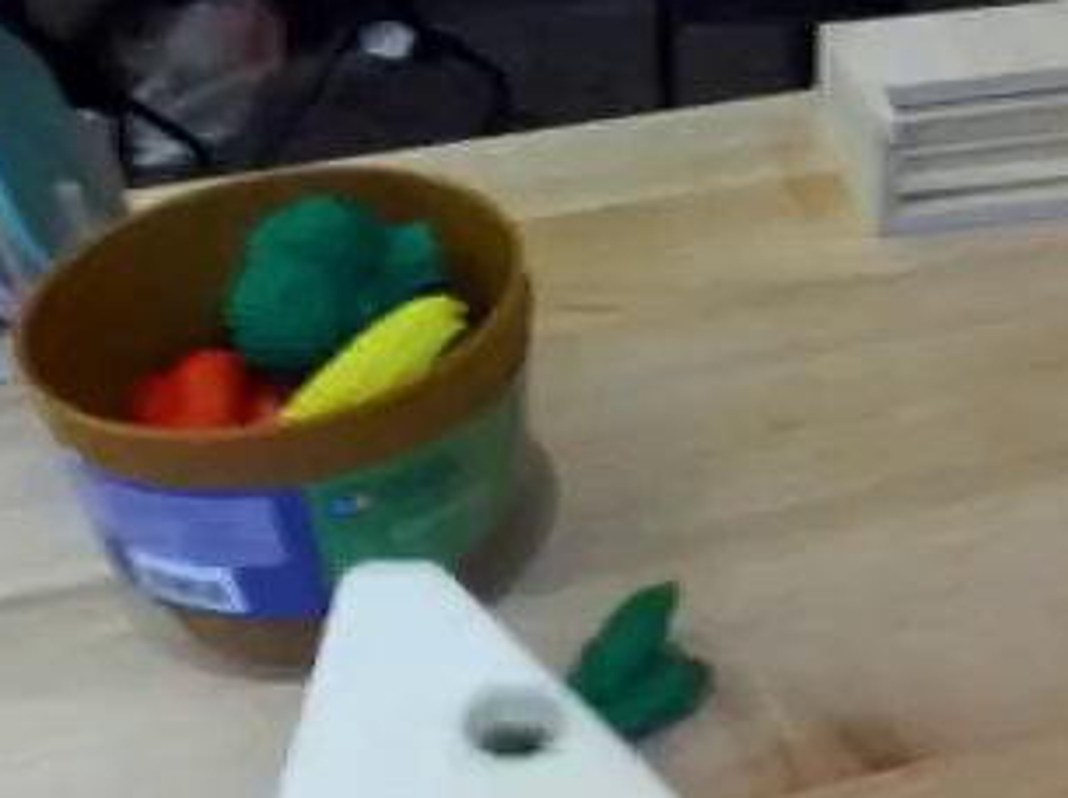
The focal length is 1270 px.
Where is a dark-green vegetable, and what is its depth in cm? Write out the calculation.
Pixel: (635, 659)
Opposite edges: (605, 616), (699, 710)
Size in the image = √((699 − 605)² + (710 − 616)²) = 133 px
Actual size ≈ 3.7 cm
Distance from the camera = focal length × actual size / size in the image = 1270 × 3.7 / 133 = 35.3 cm
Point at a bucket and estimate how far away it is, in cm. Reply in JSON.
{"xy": [274, 435], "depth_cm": 30.7}
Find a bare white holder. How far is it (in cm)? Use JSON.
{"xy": [1052, 113], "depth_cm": 54.9}
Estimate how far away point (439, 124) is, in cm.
262.5
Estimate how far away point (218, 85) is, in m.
2.649
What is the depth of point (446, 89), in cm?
274.5
